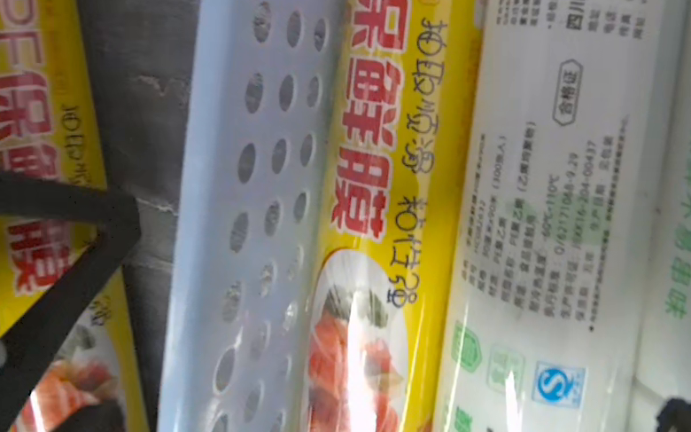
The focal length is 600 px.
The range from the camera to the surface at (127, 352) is 8.6 in.
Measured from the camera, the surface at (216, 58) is 4.5 in away.
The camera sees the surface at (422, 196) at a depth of 6.0 in.
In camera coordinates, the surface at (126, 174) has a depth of 8.7 in.
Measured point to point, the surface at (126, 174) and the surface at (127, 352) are 2.2 in apart.
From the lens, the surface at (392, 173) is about 5.9 in away.
